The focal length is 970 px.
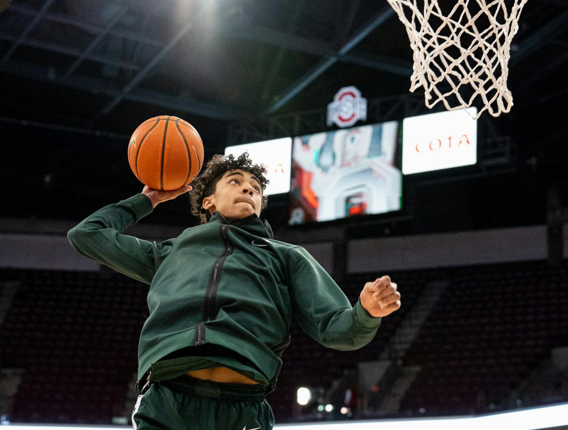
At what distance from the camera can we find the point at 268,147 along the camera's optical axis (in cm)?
1663

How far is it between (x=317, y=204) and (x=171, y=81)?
12.7 feet

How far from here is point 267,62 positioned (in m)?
17.2

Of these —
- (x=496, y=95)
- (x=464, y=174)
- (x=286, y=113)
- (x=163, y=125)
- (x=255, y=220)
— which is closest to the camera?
(x=255, y=220)

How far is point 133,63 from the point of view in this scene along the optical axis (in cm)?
1614

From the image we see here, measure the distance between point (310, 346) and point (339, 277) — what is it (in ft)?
7.44

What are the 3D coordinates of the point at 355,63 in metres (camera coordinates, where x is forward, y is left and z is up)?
(16.24, -1.19, 2.53)

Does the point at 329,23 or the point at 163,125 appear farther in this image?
the point at 329,23

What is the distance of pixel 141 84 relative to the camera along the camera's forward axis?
17.8 meters

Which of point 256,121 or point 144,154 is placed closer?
point 144,154

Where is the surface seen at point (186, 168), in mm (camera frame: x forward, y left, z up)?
(2886, 289, 137)

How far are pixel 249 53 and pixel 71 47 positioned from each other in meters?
3.00

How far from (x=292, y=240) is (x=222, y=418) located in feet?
59.2

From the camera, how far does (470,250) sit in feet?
61.9

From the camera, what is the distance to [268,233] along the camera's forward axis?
2651mm

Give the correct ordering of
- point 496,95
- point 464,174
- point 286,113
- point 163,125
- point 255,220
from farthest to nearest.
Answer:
point 286,113 > point 464,174 > point 496,95 > point 163,125 > point 255,220

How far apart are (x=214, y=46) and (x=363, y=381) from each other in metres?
6.15

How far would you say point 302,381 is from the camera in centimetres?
1623

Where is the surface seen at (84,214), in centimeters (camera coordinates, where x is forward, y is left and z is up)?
(2134, 433, 1)

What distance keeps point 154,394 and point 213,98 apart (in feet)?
52.0

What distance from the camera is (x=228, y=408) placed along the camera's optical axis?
228 centimetres

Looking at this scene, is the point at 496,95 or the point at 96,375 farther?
the point at 96,375

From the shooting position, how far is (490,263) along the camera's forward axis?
18.6 meters
